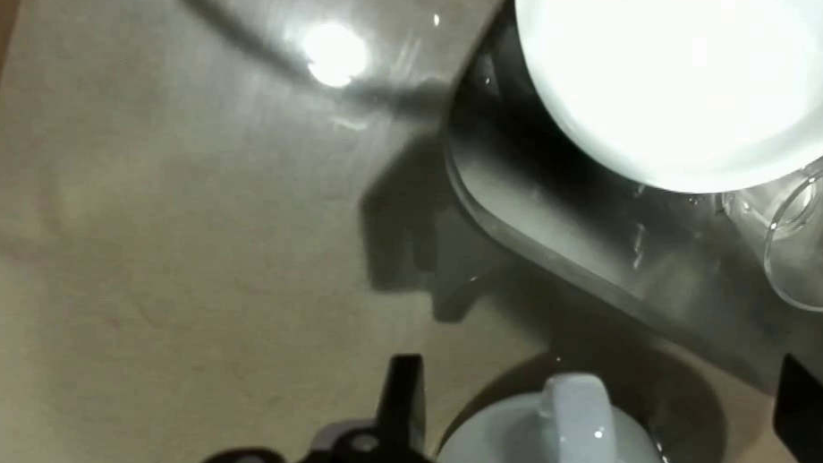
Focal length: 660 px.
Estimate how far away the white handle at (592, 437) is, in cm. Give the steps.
Physical size ≈ 1.3 cm
Edge pixels: (556, 442), (615, 435)
Size in pixels = √((615 − 556)² + (442 − 435)²) = 59 px
Depth = focal length × physical size ÷ size in pixels = 660 × 1.3 ÷ 59 = 14.5 cm
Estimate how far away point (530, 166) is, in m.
0.29
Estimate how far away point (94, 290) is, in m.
0.19
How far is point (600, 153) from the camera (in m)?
0.28
